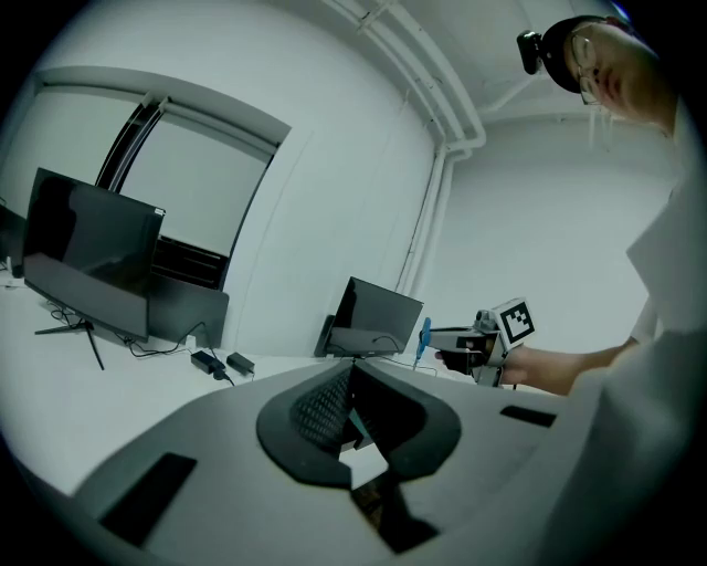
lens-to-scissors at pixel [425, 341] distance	26.2 cm
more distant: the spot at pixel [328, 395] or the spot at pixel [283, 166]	The spot at pixel [283, 166]
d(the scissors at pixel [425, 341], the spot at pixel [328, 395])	23.5 cm
